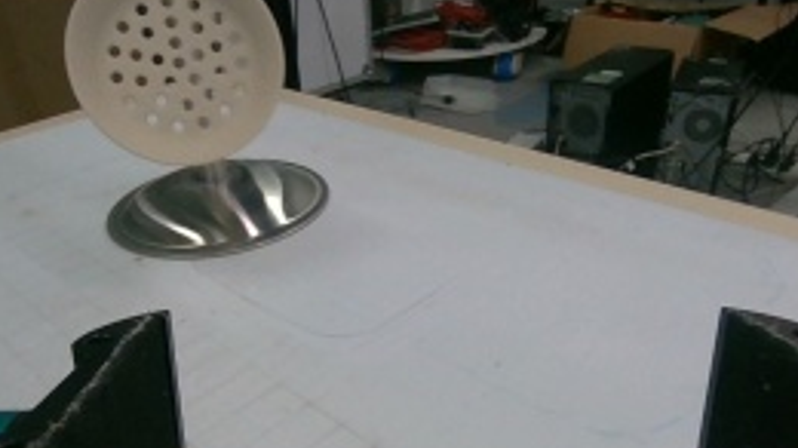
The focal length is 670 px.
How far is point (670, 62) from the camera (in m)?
1.786
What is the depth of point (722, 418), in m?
0.097
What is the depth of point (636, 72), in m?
1.685
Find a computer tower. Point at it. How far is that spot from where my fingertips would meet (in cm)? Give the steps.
Where the fingertips would meet: at (424, 359), depth: about 11.2 cm
Computer tower: at (704, 93), depth: about 156.0 cm
Ahead = object depth - fingertip depth = 156.0 - 11.2 = 144.8 cm
Right of the fingertips: about 77.4 cm
Down from the fingertips: about -54.1 cm
Distance = sqrt(ahead^2 + right^2 + down^2) = sqrt(144.8^2 + 77.4^2 + (-54.1)^2) = 172.9 cm
